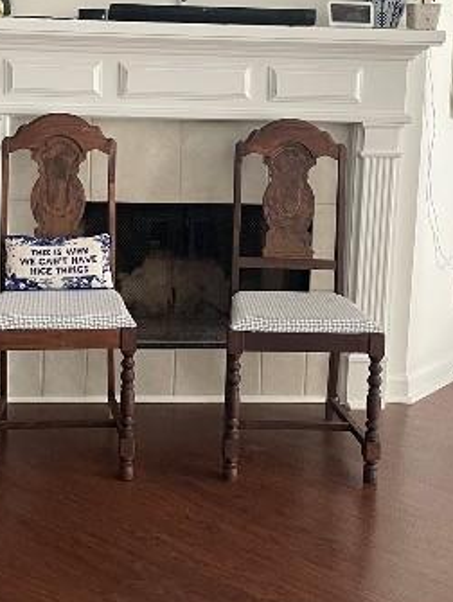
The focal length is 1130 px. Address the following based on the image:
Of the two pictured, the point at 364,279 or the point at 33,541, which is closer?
the point at 33,541

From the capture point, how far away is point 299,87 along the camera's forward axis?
3.52 meters

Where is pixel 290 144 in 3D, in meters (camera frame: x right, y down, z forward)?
(0.20, -0.49, 3.53)

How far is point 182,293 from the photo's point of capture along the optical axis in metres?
3.84

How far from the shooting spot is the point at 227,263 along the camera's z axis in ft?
12.5

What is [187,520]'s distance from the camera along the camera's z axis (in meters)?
3.04

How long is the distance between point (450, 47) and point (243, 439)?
4.90 feet

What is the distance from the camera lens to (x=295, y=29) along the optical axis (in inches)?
133

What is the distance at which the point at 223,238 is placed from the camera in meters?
3.79

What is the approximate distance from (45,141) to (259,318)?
863mm

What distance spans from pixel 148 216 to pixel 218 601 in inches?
56.9

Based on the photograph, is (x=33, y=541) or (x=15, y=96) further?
(x=15, y=96)

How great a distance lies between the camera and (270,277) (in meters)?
3.85

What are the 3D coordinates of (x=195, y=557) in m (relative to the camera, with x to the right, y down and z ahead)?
(-0.08, 0.62, 2.85)

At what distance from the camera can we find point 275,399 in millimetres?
3858

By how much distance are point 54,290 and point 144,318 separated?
19.5 inches

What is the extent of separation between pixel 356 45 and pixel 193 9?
20.6 inches

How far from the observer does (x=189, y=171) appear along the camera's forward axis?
12.0ft

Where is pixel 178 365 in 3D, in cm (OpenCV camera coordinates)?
(-16, 21, 382)

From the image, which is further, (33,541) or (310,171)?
(310,171)

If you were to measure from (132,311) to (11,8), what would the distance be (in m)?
1.08
